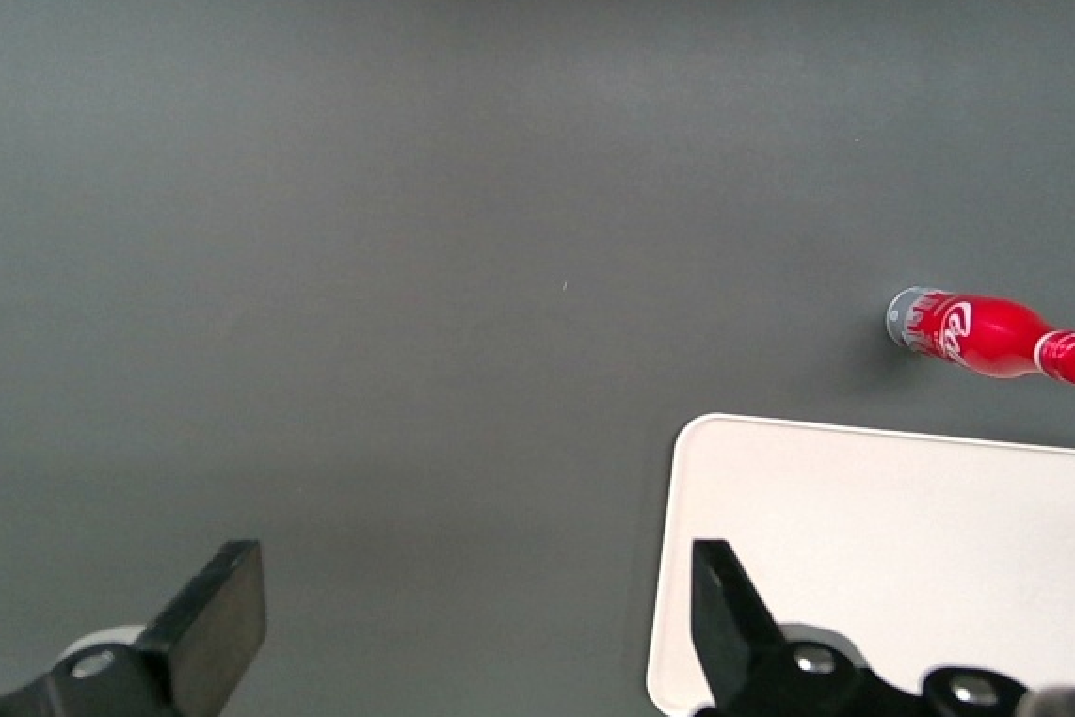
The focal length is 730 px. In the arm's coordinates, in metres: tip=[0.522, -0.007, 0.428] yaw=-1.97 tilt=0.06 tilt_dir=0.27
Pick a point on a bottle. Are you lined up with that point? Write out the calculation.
Bottle: pixel (998, 339)
Going straight down, the gripper lands at: (524, 326)
Error right in the picture ≈ 0.294 m
Error up in the picture ≈ 0.001 m
Picture right, in the arm's axes = (cos(yaw), sin(yaw)) = (cos(-1.97), sin(-1.97)) = (-0.389, -0.921)
Picture up, in the arm's axes = (-sin(yaw), cos(yaw)) = (0.921, -0.389)
Move = error right × picture right + error up × picture up = 0.294 × (-0.389, -0.921) + 0.001 × (0.921, -0.389) = (-0.113, -0.271) m
Goal = tip + move = (0.522, -0.007) + (-0.113, -0.271) = (0.409, -0.278) m
Length of the move = √((-0.113)² + (-0.271)²) = 0.294 m
Lined up (within 0.02 m)? 0.294 ≥ 0.02, so no
